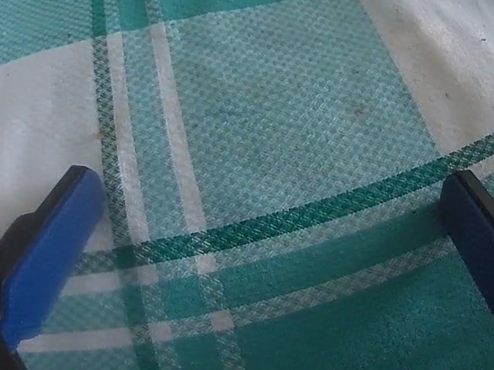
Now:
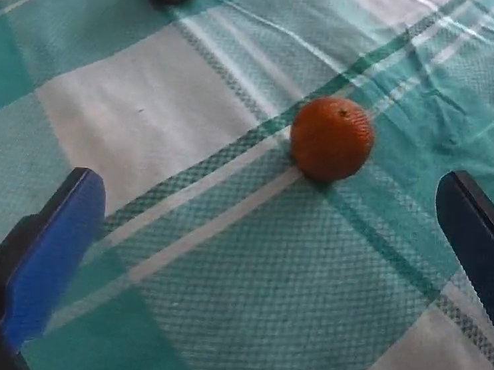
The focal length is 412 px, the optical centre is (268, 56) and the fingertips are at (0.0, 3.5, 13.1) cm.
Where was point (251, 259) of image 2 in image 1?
out of view
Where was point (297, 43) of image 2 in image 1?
out of view
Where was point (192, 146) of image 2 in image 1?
out of view
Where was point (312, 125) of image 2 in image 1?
out of view
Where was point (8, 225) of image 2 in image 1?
[323, 145]
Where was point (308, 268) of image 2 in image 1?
out of view
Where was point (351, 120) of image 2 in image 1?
out of view
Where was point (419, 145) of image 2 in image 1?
out of view
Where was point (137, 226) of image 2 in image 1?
[490, 169]
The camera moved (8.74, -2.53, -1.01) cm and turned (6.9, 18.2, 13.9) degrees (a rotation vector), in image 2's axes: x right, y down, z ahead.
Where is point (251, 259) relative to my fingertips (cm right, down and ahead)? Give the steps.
Match in image 1: out of view, so can't triangulate
Depth by eye ~ 13.1 cm
Right of the camera ~ -0.6 cm
Down from the camera ~ 7.1 cm
From the fingertips = (right, down, depth) - fingertips = (-0.6, 7.1, 13.1) - (0.0, 3.5, 13.1) = (-0.6, 3.6, 0.0) cm
If I closed now, would that point be between the fingertips? no
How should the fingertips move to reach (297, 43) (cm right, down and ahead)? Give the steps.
Match in image 1: out of view, so can't triangulate
Depth by eye ~ 21.1 cm
Right of the camera = (x - centre x) * depth / focal length = (297 - 268) * 21.1 / 412 = 1.5 cm
Down from the camera = (y - centre y) * depth / focal length = (43 - 56) * 21.1 / 412 = -0.7 cm
From the fingertips = (right, down, depth) - fingertips = (1.5, -0.7, 21.1) - (0.0, 3.5, 13.1) = (1.5, -4.2, 8.0) cm
If I closed now, would that point be between the fingertips? no
